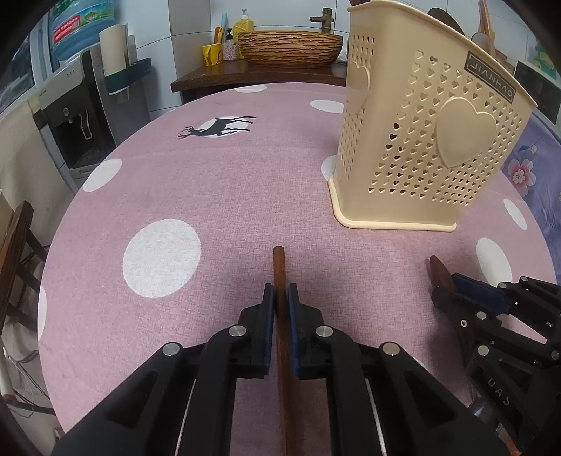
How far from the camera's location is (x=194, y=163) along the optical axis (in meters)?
0.210

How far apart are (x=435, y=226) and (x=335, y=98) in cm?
32.7

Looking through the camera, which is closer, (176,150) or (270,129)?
(176,150)

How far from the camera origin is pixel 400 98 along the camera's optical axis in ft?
0.252

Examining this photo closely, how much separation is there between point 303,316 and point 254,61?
793mm

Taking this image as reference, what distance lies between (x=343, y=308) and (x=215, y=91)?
0.753 m

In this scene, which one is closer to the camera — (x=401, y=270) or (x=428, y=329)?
(x=428, y=329)

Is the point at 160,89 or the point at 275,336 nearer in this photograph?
the point at 275,336

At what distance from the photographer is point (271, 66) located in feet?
1.814

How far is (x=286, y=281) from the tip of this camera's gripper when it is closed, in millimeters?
9

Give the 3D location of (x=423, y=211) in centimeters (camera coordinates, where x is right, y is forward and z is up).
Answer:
(11.5, 14.6, 2.0)

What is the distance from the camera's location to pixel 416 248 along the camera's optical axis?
15.2 cm

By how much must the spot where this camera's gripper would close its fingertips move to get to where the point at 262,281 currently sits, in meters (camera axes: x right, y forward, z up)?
(-0.012, 0.005, 0.006)

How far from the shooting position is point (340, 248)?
151mm

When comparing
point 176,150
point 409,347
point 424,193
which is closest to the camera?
point 409,347

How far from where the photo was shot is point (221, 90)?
58.8 centimetres

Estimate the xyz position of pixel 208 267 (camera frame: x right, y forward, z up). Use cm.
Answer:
(-5.0, 14.0, -2.1)

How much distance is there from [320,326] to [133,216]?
18.5cm

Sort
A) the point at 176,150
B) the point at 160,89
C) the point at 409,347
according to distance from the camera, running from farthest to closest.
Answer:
the point at 160,89 → the point at 176,150 → the point at 409,347

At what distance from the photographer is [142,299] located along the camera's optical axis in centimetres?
12.3

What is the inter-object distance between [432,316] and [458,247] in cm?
8.3

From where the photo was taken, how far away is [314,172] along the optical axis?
7.95 inches

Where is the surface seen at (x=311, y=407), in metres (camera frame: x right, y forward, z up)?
(0.017, 0.089, -0.094)

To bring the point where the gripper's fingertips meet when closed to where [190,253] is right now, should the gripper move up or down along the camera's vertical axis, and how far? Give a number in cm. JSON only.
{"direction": "up", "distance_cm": 2.2}

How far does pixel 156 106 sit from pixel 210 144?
705 mm

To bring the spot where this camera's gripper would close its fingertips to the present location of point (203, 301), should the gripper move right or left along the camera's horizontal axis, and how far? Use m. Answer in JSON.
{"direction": "left", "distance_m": 0.049}

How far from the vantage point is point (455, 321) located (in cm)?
9.2
